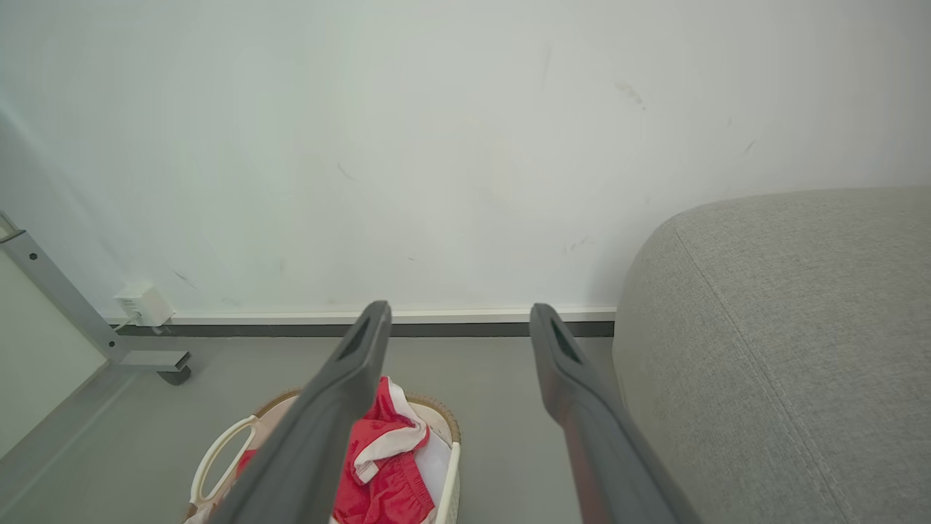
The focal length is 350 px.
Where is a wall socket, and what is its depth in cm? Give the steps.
Pixel: (140, 299)
Edges: (127, 286), (161, 325)
Size in the image = sqrt((161 - 127)^2 + (325 - 286)^2) = 52 px
Physical size: about 11.5 cm
Distance = focal length * physical size / size in the image = 350 * 11.5 / 52 = 77.4 cm
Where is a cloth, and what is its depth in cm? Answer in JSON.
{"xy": [382, 495], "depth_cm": 39.7}
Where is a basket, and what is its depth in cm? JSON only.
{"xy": [260, 423], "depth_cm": 47.8}
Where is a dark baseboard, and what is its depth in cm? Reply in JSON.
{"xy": [492, 328], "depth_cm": 72.5}
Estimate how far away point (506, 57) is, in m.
0.440
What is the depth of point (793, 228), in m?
0.296
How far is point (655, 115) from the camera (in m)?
0.452
